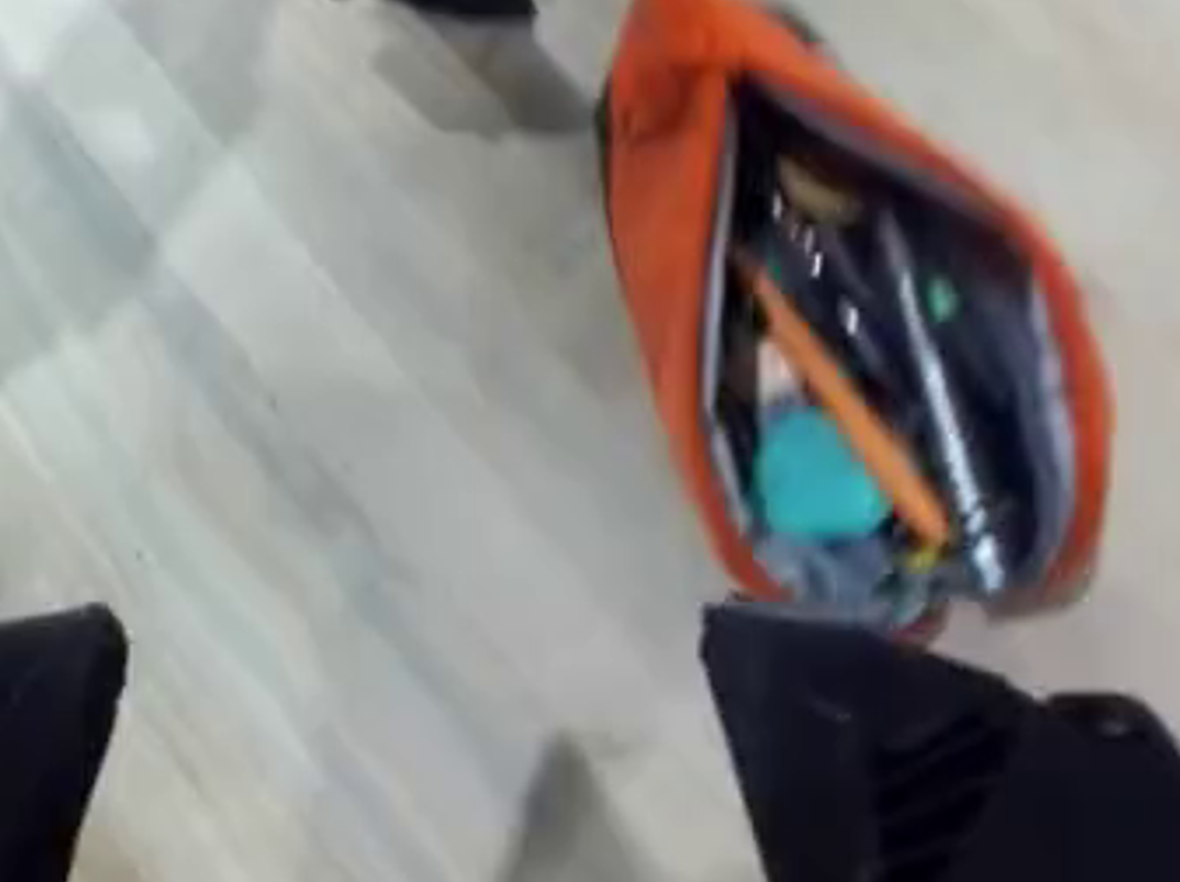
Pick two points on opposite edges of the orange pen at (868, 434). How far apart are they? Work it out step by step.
Real span ≈ 10.8 cm
Edge pixels: (739, 255), (948, 544)
Span in pixels = sqrt((948 - 739)^2 + (544 - 255)^2) = 357 px
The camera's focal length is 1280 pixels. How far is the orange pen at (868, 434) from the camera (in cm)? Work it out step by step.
Depth = focal length * real span / span in pixels = 1280 * 10.8 / 357 = 38.7 cm
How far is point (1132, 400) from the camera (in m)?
0.39
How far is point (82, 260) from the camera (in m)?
0.53
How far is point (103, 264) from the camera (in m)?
0.53
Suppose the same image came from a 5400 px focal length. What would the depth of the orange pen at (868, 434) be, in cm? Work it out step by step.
Depth = focal length * real span / span in pixels = 5400 * 10.8 / 357 = 163.4 cm
